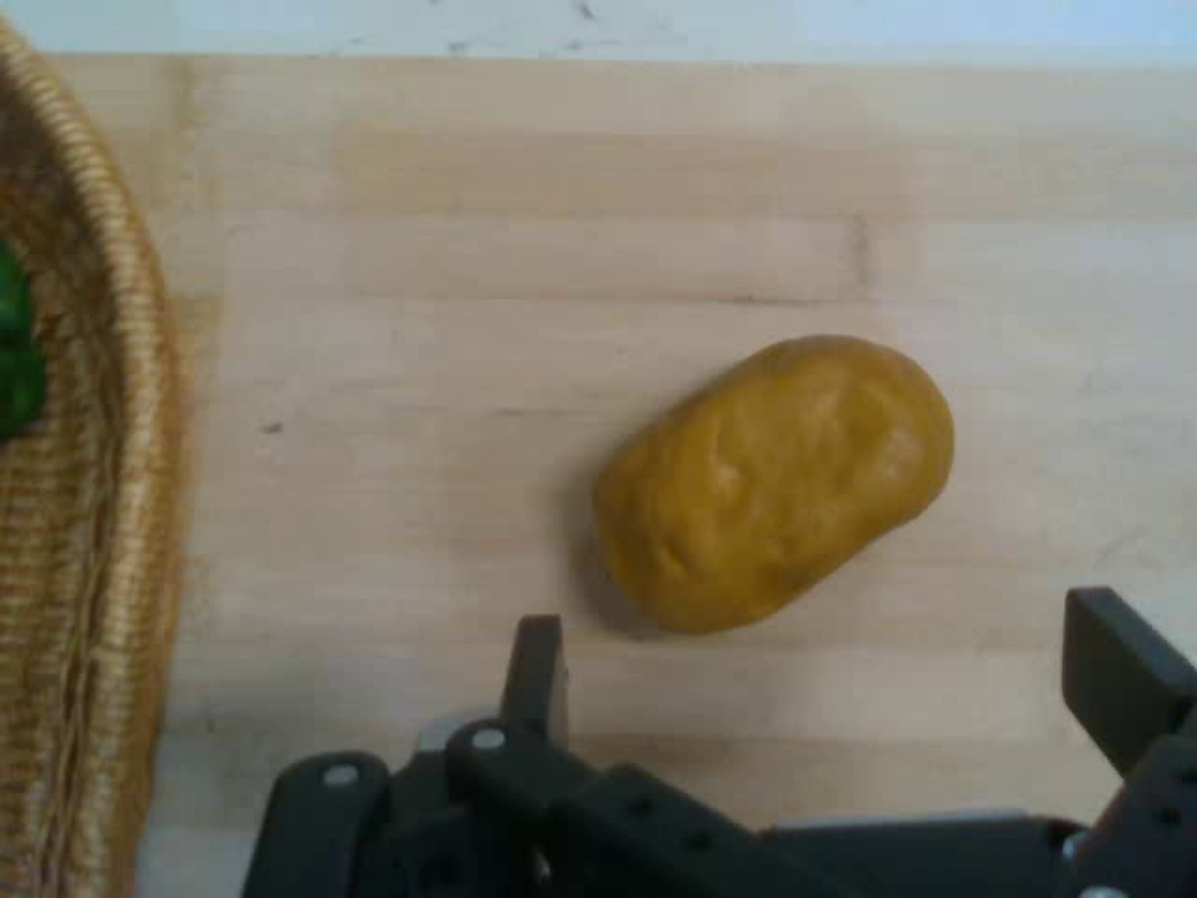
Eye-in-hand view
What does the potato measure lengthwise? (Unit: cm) approx. 9.0 cm
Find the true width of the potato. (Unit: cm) approx. 5.5 cm
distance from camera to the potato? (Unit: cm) approx. 25.8 cm
